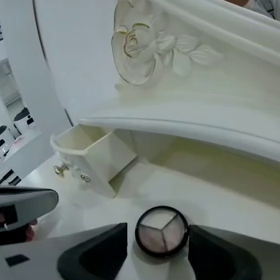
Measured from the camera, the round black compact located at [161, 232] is 9 centimeters away.
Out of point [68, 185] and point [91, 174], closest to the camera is point [91, 174].
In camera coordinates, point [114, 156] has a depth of 16 centimeters.
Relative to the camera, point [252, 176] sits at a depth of 12 centimeters.
